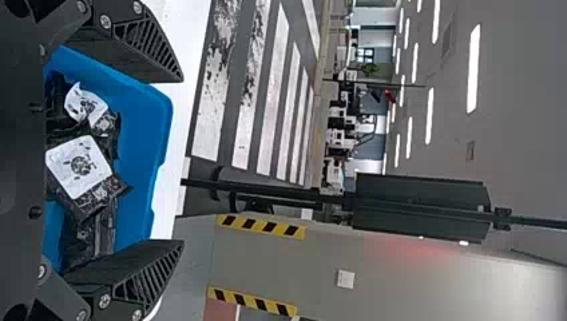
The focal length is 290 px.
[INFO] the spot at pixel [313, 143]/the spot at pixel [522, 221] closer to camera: spot at pixel [522, 221]
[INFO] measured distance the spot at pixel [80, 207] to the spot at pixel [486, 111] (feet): 14.4
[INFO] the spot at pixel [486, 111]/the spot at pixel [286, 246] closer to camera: spot at pixel [286, 246]
